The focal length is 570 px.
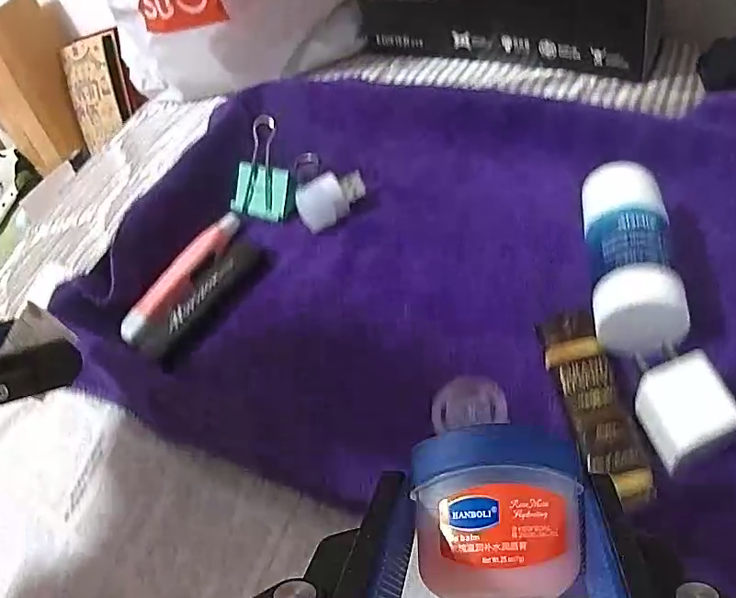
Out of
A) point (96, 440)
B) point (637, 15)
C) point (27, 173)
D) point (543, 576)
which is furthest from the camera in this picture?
point (27, 173)

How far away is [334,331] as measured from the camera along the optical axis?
250 mm

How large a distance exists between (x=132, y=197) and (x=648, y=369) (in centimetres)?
36.1

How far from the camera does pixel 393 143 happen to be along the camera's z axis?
1.043ft

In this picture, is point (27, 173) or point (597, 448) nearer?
point (597, 448)

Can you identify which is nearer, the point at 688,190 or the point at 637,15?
the point at 688,190

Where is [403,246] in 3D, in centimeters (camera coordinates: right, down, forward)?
(1.7, -2.5, 27.0)

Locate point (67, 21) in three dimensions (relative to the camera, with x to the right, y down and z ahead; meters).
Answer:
(-0.512, -0.446, 0.748)

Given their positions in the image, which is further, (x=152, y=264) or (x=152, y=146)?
(x=152, y=146)

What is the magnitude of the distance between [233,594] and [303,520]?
0.04 m

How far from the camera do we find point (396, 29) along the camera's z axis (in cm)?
39.2

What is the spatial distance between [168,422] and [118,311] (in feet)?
0.28

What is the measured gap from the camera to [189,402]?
21.2cm

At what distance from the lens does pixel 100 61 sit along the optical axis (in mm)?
713

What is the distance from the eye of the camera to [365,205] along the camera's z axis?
298 mm

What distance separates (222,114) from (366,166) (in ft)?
0.36

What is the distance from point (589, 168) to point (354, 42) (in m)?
0.24

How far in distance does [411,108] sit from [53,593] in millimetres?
310

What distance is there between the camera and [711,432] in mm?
148

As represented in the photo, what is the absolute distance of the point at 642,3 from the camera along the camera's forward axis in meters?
0.28

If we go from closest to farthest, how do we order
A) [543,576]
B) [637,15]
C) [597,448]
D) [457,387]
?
[543,576]
[597,448]
[457,387]
[637,15]

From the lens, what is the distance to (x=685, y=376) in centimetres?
16.3

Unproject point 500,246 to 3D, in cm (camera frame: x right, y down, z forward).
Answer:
(6.0, -2.4, 25.4)
